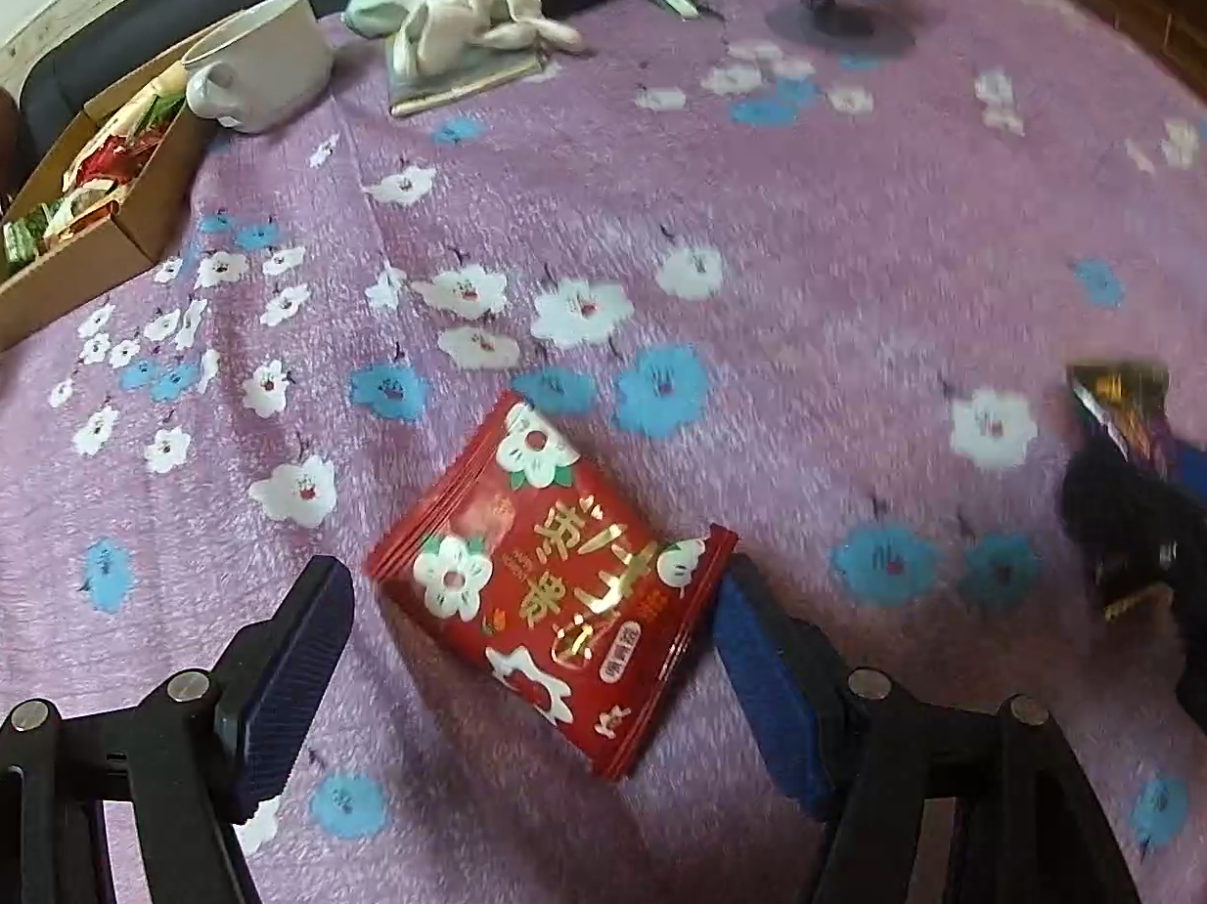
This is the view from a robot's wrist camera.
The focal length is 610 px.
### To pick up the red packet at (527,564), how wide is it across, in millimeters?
45 millimeters

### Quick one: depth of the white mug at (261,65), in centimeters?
26.7 centimeters

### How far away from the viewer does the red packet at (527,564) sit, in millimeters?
122 millimeters

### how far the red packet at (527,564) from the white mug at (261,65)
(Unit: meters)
0.297 meters

